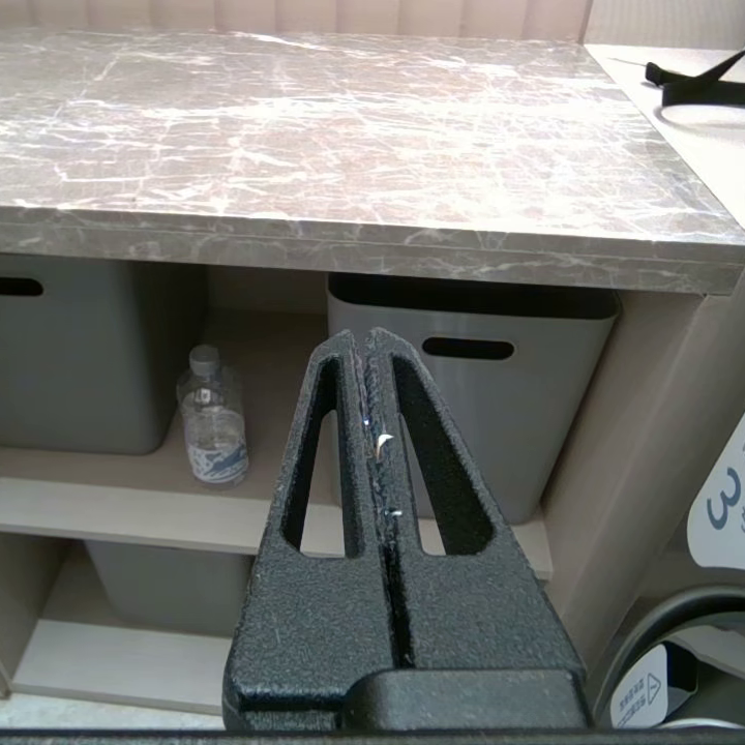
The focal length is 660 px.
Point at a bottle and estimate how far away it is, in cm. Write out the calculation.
Pixel: (209, 384)
Opposite edges: (183, 421), (242, 412)
Size in the image = sqrt((242 - 183)^2 + (421 - 412)^2) = 60 px
Real size: about 6.6 cm
Depth = focal length * real size / size in the image = 660 * 6.6 / 60 = 72.6 cm
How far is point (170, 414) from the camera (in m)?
0.86
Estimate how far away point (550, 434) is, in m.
0.64
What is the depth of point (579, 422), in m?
0.64
